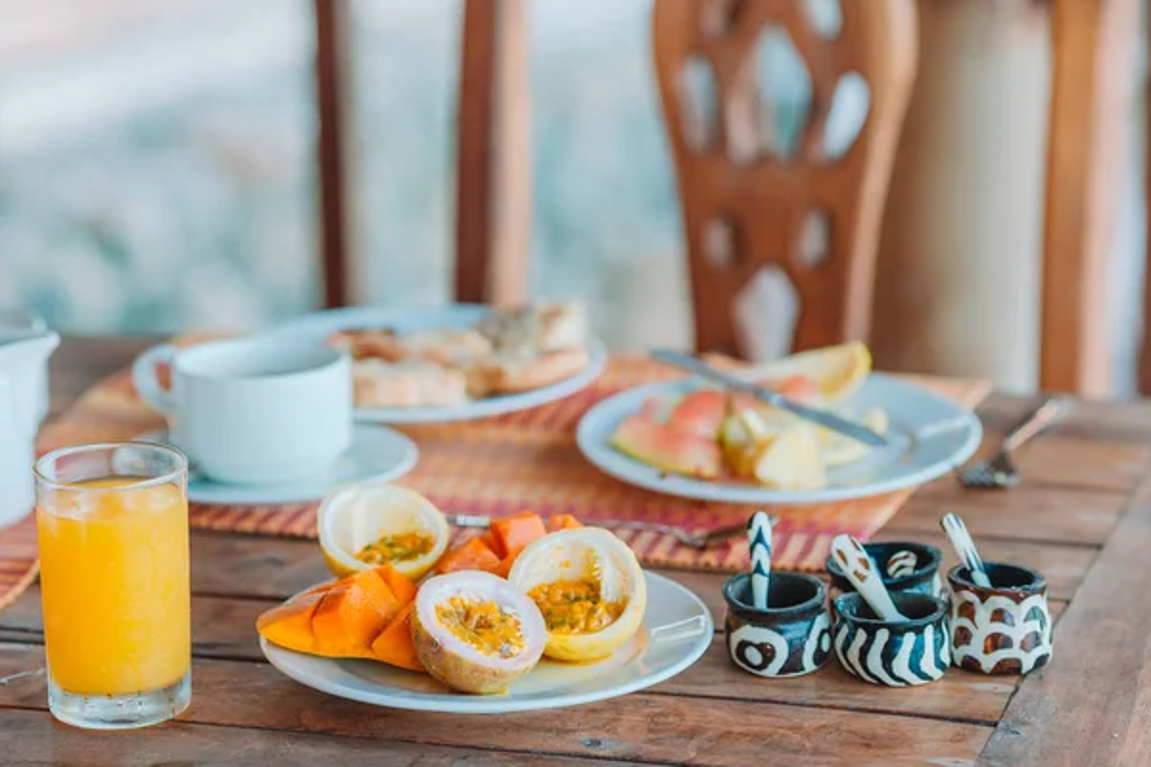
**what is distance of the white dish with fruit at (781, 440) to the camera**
1.41 metres.

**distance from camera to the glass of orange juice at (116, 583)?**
1.11 metres.

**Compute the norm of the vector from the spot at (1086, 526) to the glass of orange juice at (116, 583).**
0.55 metres.

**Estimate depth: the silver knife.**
1.49 metres.

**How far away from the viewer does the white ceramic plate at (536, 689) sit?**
1.12 metres.

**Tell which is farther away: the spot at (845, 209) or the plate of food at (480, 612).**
The spot at (845, 209).

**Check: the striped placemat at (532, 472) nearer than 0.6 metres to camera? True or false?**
False.

